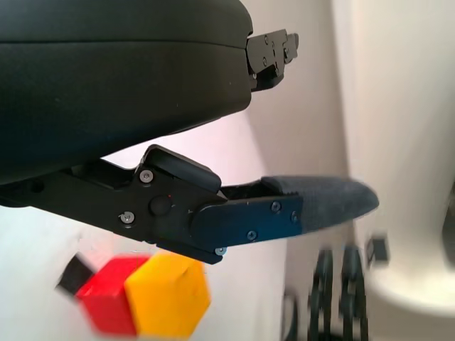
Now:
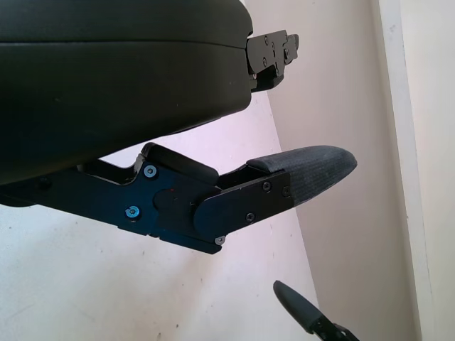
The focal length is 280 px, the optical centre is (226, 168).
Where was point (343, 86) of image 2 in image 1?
out of view
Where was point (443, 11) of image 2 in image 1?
out of view
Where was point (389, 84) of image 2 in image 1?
out of view
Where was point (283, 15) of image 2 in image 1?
out of view
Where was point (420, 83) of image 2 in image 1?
out of view
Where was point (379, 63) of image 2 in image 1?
out of view
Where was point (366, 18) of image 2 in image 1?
out of view
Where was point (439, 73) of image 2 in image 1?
out of view
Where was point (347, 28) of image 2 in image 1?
out of view
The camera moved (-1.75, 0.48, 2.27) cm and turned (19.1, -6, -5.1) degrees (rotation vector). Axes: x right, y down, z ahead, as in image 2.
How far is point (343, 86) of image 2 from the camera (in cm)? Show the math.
Match in image 1: out of view, so can't triangulate
Estimated depth ~ 58.0 cm
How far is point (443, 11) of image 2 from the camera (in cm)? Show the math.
Match in image 1: out of view, so can't triangulate
Estimated depth ~ 57.8 cm
